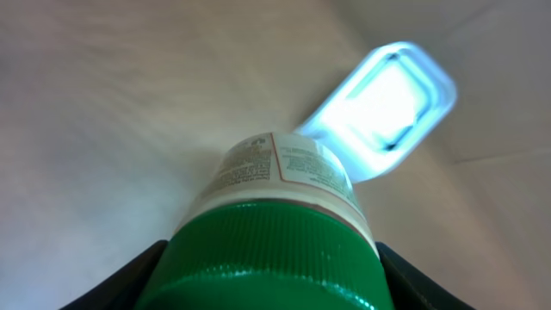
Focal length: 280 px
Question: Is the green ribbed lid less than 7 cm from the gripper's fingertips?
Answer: yes

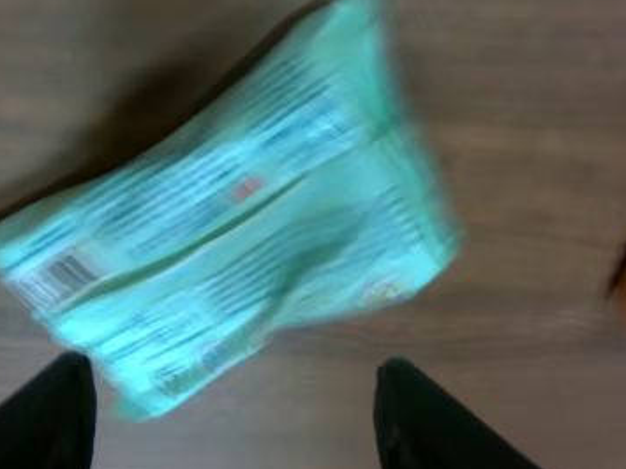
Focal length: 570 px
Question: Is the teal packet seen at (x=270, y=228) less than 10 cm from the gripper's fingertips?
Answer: yes

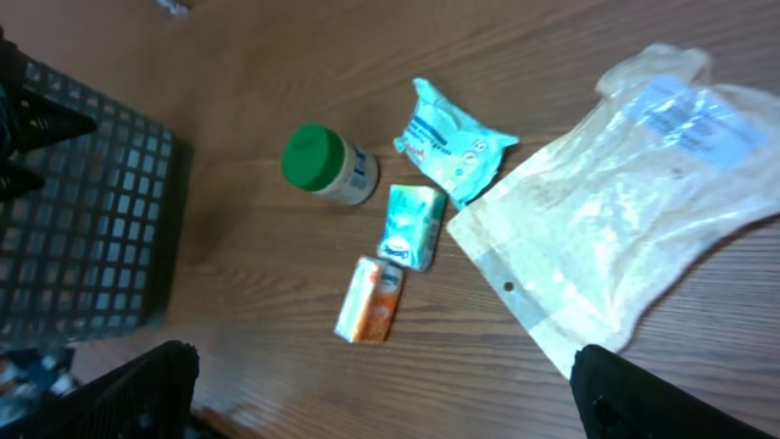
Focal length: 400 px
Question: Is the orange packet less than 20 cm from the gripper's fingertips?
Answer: no

